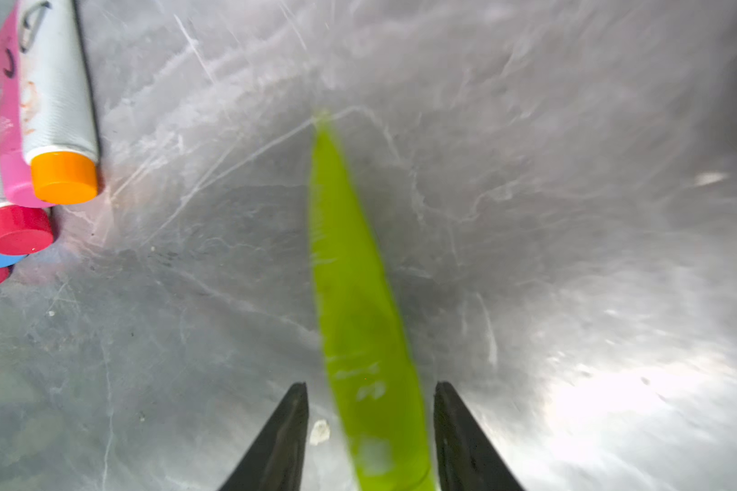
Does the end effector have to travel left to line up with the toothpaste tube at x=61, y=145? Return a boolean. true
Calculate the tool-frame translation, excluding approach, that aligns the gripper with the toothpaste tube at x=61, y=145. left by 0.182 metres and up by 0.047 metres
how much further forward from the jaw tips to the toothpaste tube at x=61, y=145 0.114 metres
